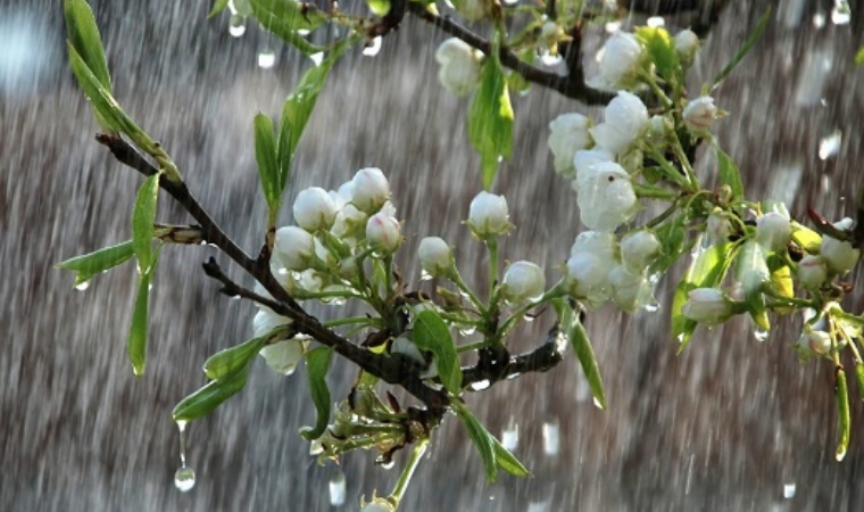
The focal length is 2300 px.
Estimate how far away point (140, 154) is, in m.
0.653
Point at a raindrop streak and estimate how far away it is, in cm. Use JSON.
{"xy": [183, 471], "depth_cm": 83.9}
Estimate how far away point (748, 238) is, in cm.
67.0
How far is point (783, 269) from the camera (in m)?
0.690
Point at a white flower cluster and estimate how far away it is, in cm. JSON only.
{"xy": [614, 269], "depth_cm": 68.6}
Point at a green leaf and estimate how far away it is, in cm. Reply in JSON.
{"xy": [302, 110], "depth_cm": 70.4}
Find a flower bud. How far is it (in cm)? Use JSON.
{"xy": [606, 197], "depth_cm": 66.7}
